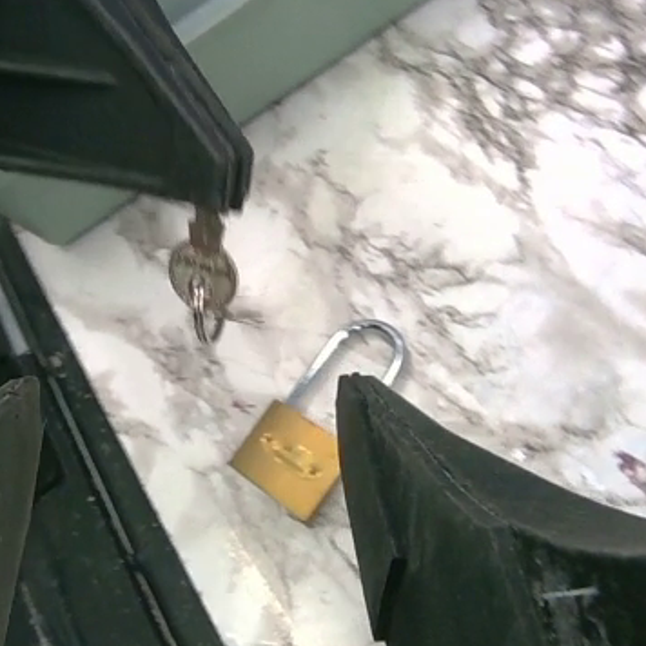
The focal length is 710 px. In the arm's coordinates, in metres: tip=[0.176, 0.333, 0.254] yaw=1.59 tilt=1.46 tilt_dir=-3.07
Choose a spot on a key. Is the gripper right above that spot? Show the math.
Key: at (204, 274)
Going straight down, the gripper lands at: (416, 596)
Error right in the picture ≈ -0.001 m
Error up in the picture ≈ 0.035 m
Picture right, in the arm's axes = (cos(yaw), sin(yaw)) = (cos(1.59), sin(1.59)) = (-0.019, 1.000)
Picture up, in the arm's axes = (-sin(yaw), cos(yaw)) = (-1.000, -0.019)
Move = error right * picture right + error up * picture up = -0.001 * (-0.019, 1.000) + 0.035 * (-1.000, -0.019) = (-0.035, -0.002) m
Target = tip + move = (0.176, 0.333) + (-0.035, -0.002) = (0.141, 0.331) m
Length of the move = sqrt((-0.035)^2 + (-0.002)^2) = 0.035 m
Lined up (within 0.02 m)? 0.035 >= 0.02, so no
